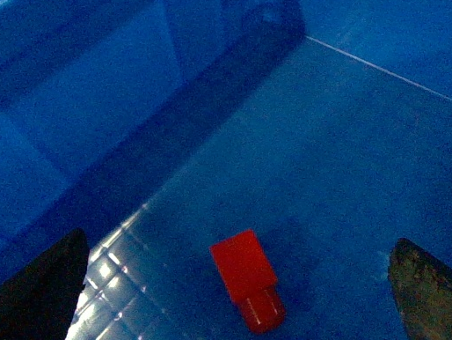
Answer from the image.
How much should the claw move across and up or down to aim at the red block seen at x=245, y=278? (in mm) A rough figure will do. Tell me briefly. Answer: Roughly 15 millimeters to the right and 110 millimeters down.
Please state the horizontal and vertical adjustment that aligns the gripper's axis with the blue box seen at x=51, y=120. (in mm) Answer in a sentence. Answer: To line the gripper up with the blue box seen at x=51, y=120 in its own frame, it should move 118 millimeters to the left and 43 millimeters down.
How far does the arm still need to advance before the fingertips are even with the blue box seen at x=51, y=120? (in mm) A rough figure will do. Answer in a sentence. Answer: I'd say 141 millimeters.
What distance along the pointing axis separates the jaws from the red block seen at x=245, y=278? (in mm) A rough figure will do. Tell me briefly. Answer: 65 millimeters forward.
